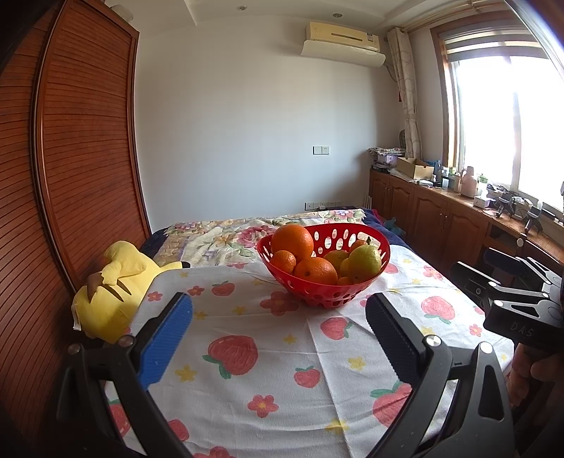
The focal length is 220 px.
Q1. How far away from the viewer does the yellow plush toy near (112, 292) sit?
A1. 462mm

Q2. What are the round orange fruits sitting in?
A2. A red basket with holes

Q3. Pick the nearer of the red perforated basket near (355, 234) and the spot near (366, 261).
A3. the spot near (366, 261)

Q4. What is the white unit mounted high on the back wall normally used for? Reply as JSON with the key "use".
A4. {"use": "cooling or heating the air in a room"}

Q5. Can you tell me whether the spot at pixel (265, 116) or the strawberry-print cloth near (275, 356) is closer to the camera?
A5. the strawberry-print cloth near (275, 356)

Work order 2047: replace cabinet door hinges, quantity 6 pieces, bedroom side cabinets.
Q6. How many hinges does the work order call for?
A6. 6 pieces

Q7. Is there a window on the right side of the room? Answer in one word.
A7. Yes

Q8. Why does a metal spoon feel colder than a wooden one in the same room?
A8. Metal conducts heat away from your hand faster than wood does.

